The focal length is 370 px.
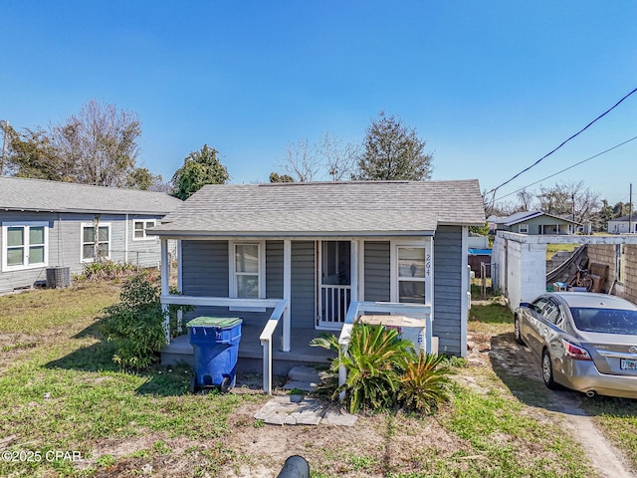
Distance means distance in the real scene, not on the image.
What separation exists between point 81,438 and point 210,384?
1.79 m

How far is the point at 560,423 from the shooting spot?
15.9ft

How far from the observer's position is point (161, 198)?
928 inches

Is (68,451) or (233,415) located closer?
(68,451)

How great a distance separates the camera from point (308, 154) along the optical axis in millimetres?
29109

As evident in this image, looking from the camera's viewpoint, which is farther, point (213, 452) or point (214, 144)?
point (214, 144)

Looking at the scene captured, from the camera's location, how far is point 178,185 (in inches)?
1190

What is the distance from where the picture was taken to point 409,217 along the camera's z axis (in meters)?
7.47

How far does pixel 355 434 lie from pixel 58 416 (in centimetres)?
396

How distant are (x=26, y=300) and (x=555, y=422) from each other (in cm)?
1535

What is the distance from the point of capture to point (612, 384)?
5.11 m

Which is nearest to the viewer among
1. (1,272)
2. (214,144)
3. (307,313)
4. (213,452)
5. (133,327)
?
(213,452)

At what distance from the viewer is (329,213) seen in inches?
322

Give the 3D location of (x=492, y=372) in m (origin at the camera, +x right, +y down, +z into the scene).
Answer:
(3.18, 2.45, 6.75)

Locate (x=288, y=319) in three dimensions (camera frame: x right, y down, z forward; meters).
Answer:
(-0.57, 1.52, 6.98)

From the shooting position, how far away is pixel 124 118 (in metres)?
33.9

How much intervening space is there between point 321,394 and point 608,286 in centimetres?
1253

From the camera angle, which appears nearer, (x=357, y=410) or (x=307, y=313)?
(x=357, y=410)

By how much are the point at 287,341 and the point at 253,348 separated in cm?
67

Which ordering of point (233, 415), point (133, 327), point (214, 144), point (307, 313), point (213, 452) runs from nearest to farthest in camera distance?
point (213, 452)
point (233, 415)
point (133, 327)
point (307, 313)
point (214, 144)

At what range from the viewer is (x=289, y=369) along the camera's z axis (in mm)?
6641

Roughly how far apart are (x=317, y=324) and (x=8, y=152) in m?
36.1

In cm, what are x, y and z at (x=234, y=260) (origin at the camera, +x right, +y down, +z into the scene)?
(-198, 50, 866)
